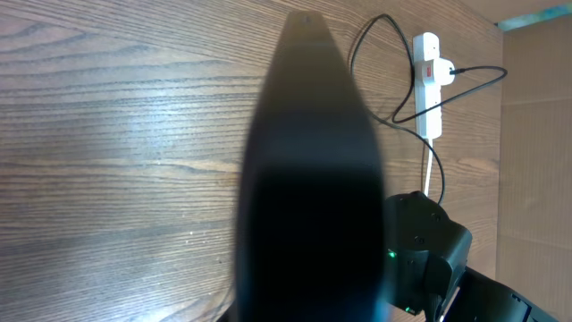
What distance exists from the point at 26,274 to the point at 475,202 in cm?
89.7

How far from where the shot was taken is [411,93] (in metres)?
0.577

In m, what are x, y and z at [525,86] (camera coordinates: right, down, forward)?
(0.669, -0.211, 0.806)

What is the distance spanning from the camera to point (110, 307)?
290mm

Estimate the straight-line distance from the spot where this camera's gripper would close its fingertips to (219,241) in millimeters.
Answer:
280

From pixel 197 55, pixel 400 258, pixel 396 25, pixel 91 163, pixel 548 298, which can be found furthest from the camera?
pixel 548 298

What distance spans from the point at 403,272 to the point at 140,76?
12.24 inches

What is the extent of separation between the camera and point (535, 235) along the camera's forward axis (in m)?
0.790

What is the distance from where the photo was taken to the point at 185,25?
12.71 inches

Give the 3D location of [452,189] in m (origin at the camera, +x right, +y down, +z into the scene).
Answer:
(0.397, 0.066, 0.692)

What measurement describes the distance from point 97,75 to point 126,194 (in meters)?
0.119

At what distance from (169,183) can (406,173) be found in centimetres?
44.8

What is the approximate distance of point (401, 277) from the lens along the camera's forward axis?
9.53 inches

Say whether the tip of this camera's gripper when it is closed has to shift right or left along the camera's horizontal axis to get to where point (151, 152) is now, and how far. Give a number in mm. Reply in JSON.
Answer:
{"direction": "left", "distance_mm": 142}

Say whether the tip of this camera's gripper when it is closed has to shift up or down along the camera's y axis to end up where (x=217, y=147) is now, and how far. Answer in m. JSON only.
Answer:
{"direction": "up", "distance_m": 0.051}

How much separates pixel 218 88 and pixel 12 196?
21.8cm

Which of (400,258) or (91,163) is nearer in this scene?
(400,258)

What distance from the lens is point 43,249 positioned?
258 mm

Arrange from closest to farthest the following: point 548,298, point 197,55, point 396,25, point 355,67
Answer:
point 197,55 → point 355,67 → point 396,25 → point 548,298

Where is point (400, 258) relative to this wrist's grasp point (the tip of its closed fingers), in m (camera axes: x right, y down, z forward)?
(0.090, 0.042, 0.131)

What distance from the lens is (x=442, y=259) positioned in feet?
0.695

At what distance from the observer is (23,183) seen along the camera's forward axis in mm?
249

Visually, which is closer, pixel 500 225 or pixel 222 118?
pixel 222 118

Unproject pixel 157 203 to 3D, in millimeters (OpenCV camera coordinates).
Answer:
(-139, 45, 312)

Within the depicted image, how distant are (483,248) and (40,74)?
1005mm

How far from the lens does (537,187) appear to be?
30.86 inches

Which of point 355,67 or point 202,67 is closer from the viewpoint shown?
point 202,67
